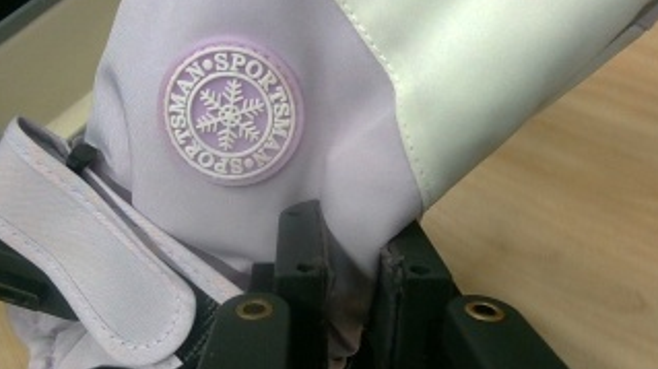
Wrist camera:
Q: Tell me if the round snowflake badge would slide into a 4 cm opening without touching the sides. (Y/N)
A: Y
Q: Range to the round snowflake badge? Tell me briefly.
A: The range from the camera to the round snowflake badge is 8.4 cm.
